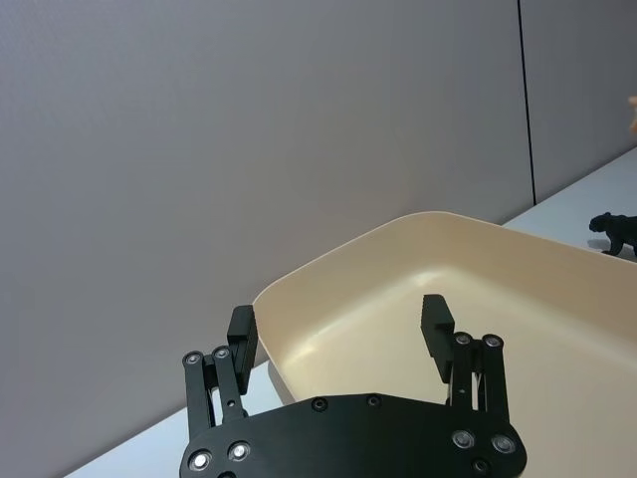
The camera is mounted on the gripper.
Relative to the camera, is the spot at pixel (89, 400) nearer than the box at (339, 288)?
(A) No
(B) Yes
(B) Yes
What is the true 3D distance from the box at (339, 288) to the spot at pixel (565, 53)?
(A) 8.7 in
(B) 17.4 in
(B) 17.4 in
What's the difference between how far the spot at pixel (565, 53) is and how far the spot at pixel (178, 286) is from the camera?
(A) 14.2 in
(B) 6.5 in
(B) 6.5 in
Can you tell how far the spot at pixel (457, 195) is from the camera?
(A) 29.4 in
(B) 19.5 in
(B) 19.5 in
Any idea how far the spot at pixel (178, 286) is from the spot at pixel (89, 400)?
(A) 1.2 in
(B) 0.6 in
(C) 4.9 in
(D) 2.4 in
(C) 4.9 in
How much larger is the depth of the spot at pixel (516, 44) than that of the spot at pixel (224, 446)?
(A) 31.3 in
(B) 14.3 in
(B) 14.3 in
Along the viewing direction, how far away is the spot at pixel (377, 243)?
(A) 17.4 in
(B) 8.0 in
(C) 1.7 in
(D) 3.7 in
(A) 17.4 in
